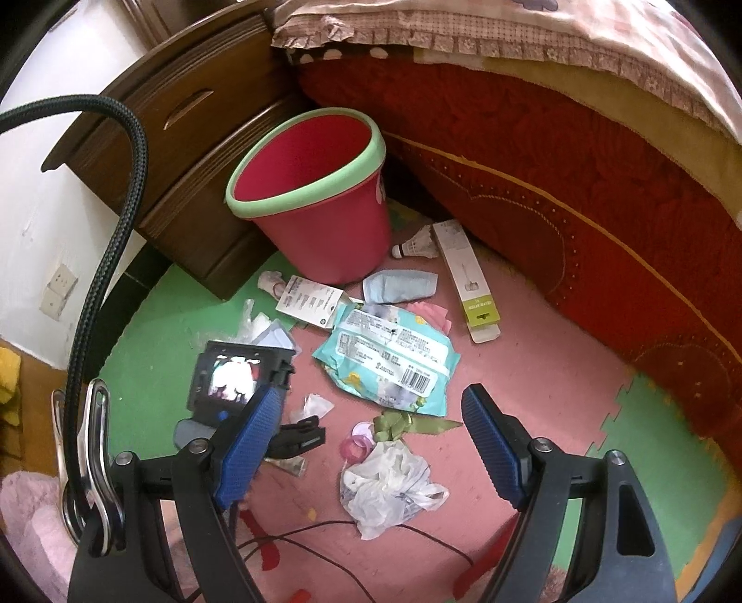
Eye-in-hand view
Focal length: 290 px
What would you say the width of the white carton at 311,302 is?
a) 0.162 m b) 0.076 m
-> b) 0.076 m
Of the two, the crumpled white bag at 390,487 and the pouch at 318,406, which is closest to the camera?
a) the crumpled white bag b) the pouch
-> a) the crumpled white bag
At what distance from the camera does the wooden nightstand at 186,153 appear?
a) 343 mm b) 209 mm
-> a) 343 mm
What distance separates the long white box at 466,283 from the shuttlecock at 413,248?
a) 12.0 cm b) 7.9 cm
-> a) 12.0 cm
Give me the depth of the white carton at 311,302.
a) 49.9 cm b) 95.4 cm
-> a) 49.9 cm
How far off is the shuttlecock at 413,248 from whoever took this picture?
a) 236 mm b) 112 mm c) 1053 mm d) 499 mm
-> d) 499 mm
